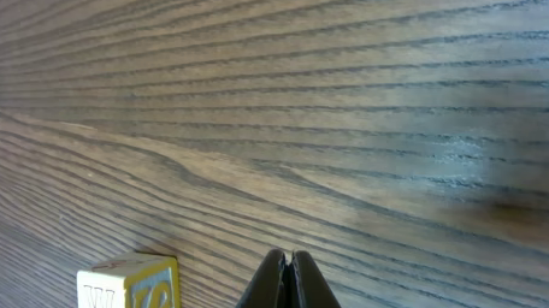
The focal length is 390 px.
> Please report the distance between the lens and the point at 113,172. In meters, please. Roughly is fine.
0.20
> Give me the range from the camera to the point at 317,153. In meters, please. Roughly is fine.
0.14
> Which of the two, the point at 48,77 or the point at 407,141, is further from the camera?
point at 48,77
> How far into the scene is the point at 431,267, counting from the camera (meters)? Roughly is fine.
0.12
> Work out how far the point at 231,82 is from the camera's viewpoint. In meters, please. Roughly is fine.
0.16
